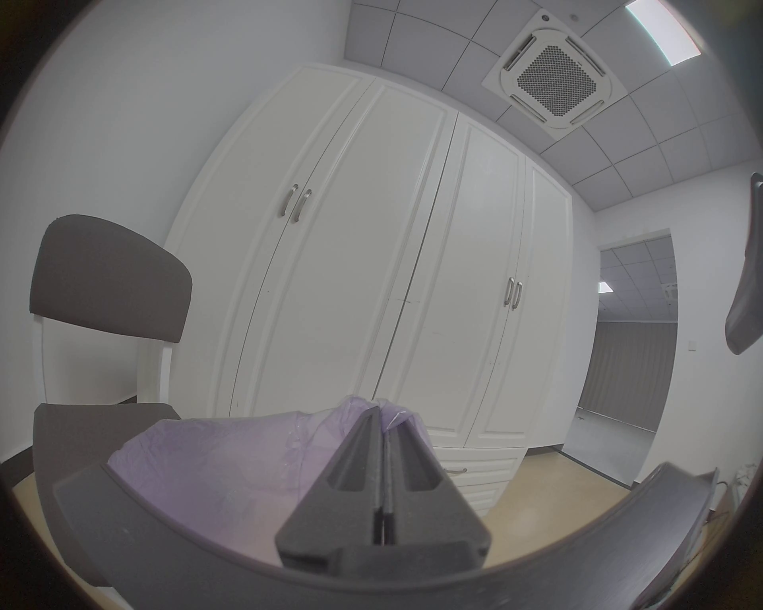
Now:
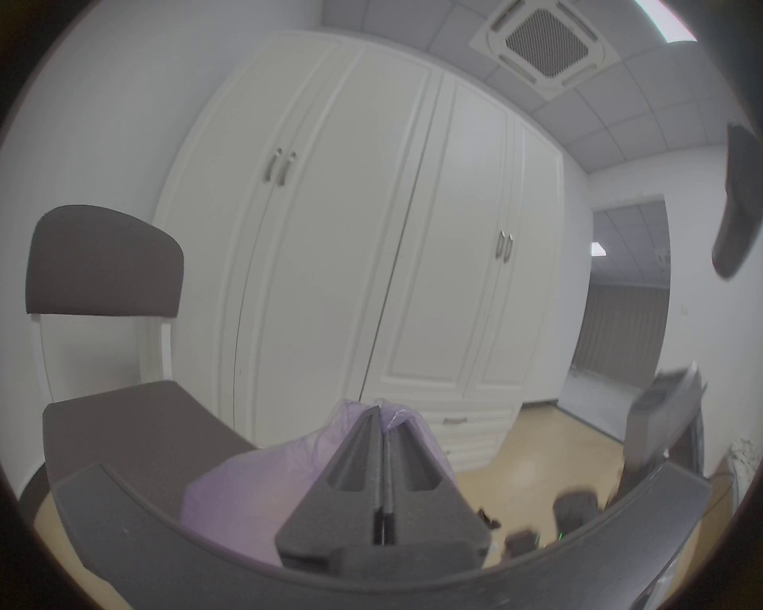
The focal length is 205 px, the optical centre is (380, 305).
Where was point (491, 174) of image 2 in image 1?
[502, 220]
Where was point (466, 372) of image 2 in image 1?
[469, 421]
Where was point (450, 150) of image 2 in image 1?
[463, 195]
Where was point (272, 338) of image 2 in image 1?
[271, 374]
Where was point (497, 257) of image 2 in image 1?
[506, 305]
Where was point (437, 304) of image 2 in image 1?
[442, 352]
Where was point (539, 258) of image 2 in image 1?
[548, 304]
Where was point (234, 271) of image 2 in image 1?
[240, 302]
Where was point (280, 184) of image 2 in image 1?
[294, 220]
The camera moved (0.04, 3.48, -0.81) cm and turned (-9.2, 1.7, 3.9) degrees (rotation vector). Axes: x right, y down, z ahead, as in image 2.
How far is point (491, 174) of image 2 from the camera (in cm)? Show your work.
In image 1: (502, 220)
Lens distortion: too large to triangulate
Depth by eye ≈ 64.5 cm
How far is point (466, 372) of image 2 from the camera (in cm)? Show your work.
In image 1: (469, 421)
Lens distortion: too large to triangulate
Depth by eye ≈ 71.3 cm
